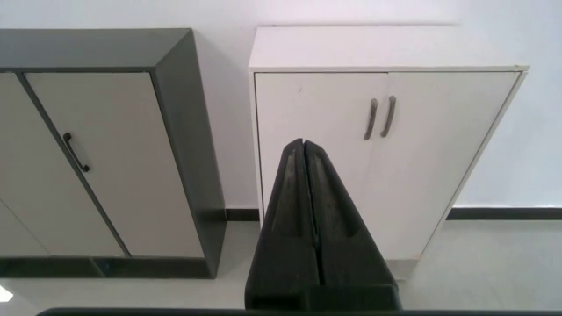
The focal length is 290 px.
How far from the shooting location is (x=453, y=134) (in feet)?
1.796

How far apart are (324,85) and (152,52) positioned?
32.1cm

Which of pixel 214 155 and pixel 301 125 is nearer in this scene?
pixel 301 125

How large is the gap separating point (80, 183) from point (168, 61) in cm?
36.0

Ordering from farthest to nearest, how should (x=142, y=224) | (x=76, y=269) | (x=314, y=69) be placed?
(x=76, y=269) → (x=142, y=224) → (x=314, y=69)

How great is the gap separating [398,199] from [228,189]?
560 millimetres

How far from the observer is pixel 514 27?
68.9cm

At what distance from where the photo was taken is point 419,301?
2.888 feet

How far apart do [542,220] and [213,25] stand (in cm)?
129.2

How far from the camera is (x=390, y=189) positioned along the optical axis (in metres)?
0.643

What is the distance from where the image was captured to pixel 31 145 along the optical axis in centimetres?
60.0

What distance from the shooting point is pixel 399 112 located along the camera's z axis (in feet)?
1.715

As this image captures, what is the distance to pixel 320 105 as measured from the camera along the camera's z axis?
1.700ft

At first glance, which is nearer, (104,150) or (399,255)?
(104,150)

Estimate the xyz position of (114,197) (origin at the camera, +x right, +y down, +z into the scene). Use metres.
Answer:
(-0.380, 0.084, 0.687)

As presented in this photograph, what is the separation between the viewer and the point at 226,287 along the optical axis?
91.7cm

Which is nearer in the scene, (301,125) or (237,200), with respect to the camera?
(301,125)

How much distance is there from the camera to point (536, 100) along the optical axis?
0.806 meters

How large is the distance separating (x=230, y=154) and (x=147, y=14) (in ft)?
1.394

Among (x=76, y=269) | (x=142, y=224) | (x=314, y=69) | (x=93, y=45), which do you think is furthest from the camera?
(x=76, y=269)

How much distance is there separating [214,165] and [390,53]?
57.9 centimetres

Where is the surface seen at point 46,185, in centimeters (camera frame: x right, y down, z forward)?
(-52.4, 5.4, 67.2)

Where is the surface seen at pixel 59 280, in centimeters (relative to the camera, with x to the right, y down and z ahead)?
(-69.3, 37.7, 93.8)
